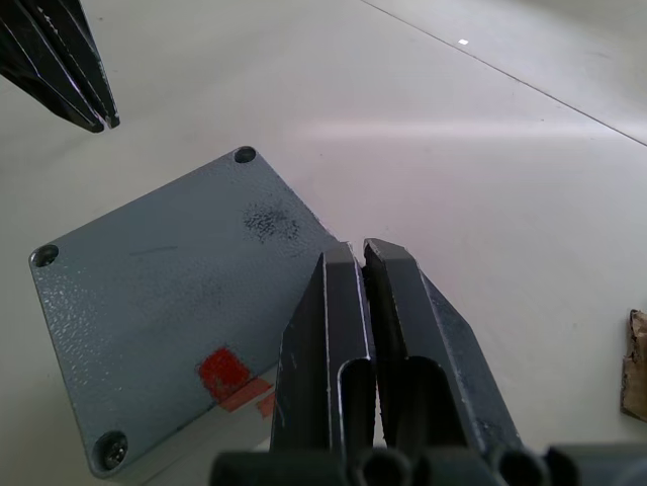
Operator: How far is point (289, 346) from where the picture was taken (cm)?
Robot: 7.8 cm
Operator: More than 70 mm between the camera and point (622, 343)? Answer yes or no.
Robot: yes
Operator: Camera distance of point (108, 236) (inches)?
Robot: 4.5 in
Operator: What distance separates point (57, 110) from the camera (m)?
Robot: 0.135 m
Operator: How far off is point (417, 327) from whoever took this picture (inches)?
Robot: 2.5 in
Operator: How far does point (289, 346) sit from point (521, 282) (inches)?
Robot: 4.3 in
